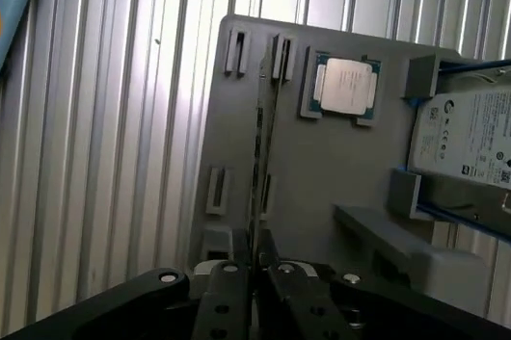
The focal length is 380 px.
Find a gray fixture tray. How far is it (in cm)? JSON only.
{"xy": [336, 177], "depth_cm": 31.8}
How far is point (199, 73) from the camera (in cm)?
31.8
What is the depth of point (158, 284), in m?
0.099
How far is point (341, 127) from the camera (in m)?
0.316
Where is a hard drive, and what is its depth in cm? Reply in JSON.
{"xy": [476, 140], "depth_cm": 24.2}
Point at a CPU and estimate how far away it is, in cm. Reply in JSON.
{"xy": [343, 84], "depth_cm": 30.0}
